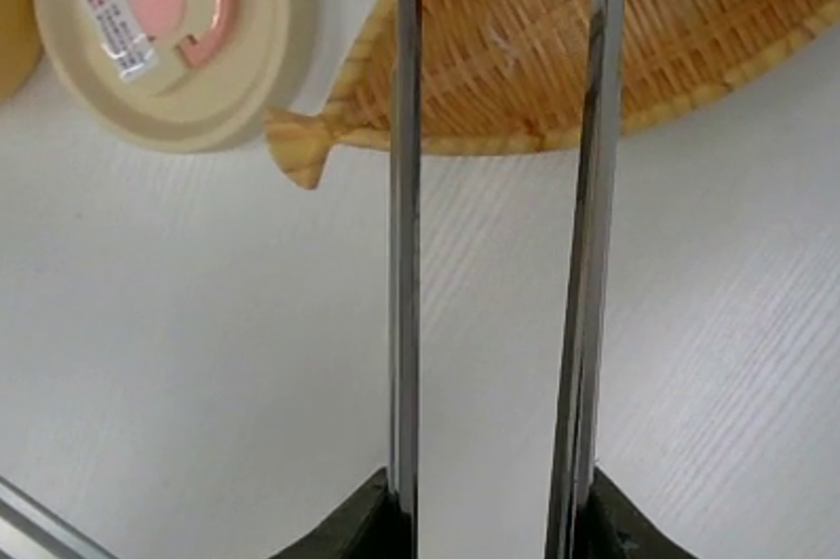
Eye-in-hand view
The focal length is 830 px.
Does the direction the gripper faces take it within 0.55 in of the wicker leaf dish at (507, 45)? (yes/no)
no
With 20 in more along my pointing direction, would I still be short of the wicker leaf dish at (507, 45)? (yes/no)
no
